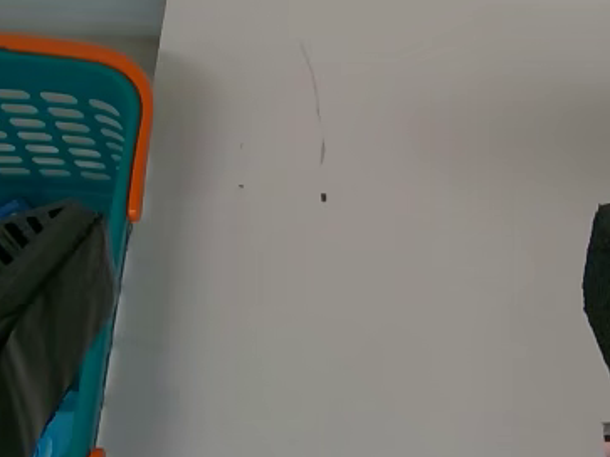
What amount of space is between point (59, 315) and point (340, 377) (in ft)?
1.14

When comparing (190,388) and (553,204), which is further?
(553,204)

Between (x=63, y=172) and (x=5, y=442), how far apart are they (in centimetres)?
53.7

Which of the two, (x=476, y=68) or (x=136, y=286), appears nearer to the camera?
(x=136, y=286)

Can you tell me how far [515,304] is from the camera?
0.45 meters

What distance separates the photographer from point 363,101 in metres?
0.50

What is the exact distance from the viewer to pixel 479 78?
0.51 meters

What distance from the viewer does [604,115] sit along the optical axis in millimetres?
502

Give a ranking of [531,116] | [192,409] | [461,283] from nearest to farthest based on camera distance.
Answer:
[192,409] < [461,283] < [531,116]

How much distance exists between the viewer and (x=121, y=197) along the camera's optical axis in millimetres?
402

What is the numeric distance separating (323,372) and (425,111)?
0.686 ft

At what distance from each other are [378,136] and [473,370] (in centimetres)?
18.1

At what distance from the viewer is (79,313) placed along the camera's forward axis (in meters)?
0.11

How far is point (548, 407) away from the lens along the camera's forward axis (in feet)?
1.40

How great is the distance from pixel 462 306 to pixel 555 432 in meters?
0.10

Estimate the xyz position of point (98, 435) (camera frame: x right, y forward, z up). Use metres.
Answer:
(-0.118, 0.414, -0.119)

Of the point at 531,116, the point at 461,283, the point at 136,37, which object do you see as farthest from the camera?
the point at 136,37

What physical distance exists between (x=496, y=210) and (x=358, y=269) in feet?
0.37

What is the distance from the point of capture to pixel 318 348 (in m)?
0.44

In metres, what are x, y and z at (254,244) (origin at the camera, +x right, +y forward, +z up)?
(-0.033, 0.459, -0.010)

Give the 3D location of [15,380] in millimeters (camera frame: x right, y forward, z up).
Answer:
(-36, 90, -19)

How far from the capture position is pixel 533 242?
46.4cm

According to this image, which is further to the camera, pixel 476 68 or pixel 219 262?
pixel 476 68
